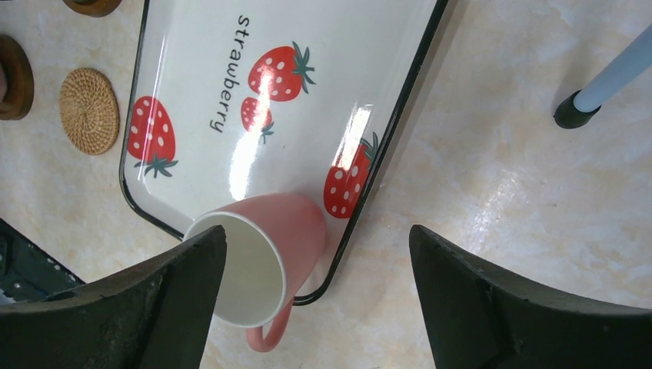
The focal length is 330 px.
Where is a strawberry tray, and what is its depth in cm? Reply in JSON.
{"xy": [274, 80], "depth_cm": 29.4}
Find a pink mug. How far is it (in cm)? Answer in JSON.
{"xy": [272, 223], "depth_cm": 22.1}
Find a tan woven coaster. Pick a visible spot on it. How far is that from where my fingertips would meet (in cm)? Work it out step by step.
Where the fingertips would meet: pixel (317, 232), depth ≈ 14.9 cm
Tan woven coaster: pixel (87, 98), depth ≈ 38.1 cm
Forward = object depth - fingertip depth = 38.1 - 14.9 = 23.2 cm
Right of the fingertips ≈ -27.4 cm
Down from the fingertips ≈ -12.3 cm
Distance = √(forward² + right² + down²) = √(23.2² + (-27.4)² + (-12.3)²) = 38.0 cm
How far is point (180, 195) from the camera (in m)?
0.359
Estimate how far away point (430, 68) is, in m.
0.248
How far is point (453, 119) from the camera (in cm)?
24.9
